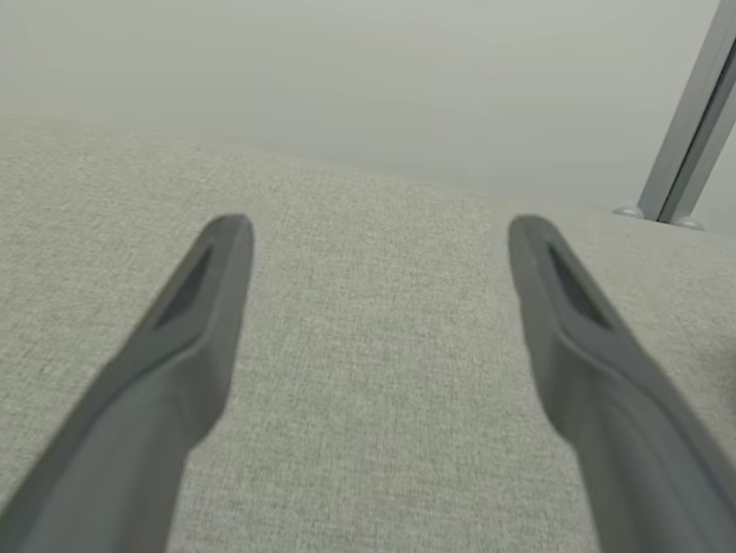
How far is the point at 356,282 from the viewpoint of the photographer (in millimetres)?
334

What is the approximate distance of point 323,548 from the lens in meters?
0.222

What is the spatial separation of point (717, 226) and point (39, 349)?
2.399ft

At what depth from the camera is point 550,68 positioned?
687 mm

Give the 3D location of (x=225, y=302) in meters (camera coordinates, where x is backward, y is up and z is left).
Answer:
(-0.087, -0.003, 0.018)

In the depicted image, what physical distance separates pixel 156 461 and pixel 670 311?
331mm

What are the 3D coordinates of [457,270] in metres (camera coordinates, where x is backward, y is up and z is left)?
(-0.357, 0.005, -0.047)

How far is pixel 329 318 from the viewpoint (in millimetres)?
309

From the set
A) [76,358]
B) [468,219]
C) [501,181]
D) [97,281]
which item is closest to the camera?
[76,358]

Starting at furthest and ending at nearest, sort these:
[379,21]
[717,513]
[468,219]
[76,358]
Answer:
[379,21] > [468,219] > [76,358] > [717,513]

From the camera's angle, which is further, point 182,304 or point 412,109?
point 412,109

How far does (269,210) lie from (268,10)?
398 millimetres

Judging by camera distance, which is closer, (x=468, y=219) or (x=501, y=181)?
(x=468, y=219)

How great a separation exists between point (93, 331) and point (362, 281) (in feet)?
0.401

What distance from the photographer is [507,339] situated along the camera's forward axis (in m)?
0.312

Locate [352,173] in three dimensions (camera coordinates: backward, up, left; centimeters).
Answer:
(-43.9, 6.9, 1.0)

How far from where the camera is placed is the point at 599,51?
26.37 inches

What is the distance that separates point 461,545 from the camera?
0.748 feet

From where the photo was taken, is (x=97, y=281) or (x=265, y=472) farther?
(x=97, y=281)

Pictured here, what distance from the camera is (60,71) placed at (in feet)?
2.507

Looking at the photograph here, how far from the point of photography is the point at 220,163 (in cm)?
42.6

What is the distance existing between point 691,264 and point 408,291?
184 millimetres

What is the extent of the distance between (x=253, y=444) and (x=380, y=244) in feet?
0.491
